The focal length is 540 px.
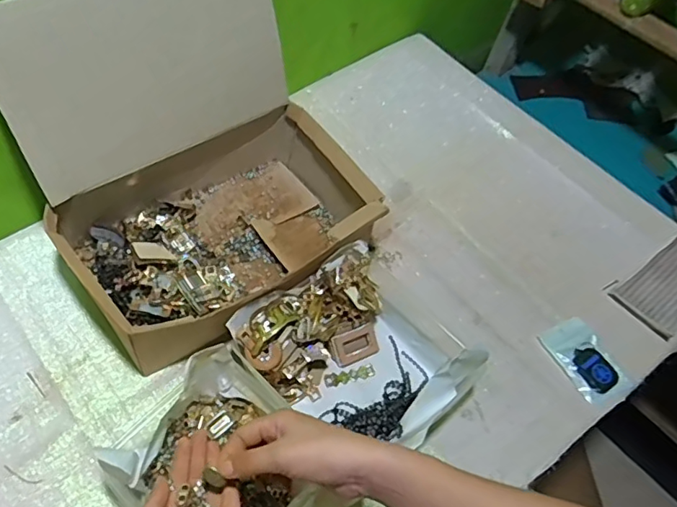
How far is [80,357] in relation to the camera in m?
0.572

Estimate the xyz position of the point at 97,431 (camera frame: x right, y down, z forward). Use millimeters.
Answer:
(-253, 188, 529)

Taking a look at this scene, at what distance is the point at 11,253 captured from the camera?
2.031 feet

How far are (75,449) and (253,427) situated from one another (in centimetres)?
23.4

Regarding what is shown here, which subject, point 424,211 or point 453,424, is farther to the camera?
point 424,211

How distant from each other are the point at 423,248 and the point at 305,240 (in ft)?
0.506

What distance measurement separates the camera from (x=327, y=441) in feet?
1.273

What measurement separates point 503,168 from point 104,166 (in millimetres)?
543

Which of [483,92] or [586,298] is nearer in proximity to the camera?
[586,298]

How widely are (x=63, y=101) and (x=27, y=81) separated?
0.119 feet

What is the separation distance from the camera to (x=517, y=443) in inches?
23.60

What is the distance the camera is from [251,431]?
16.35 inches

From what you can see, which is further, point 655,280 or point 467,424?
point 655,280

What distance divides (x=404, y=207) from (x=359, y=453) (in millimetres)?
436

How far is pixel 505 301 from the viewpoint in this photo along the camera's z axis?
70.4 centimetres

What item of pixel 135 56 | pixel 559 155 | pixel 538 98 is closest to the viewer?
pixel 135 56

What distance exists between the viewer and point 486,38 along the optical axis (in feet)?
3.569

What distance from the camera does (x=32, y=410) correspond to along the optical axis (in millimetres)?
528

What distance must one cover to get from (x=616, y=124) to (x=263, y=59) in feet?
2.455

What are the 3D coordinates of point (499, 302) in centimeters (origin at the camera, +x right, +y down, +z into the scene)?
(19.5, 6.2, 70.1)

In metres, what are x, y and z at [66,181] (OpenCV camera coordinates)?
(-0.290, -0.077, 0.548)

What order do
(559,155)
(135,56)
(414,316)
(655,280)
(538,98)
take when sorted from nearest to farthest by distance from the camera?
(135,56), (414,316), (655,280), (559,155), (538,98)

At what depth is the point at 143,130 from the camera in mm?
585
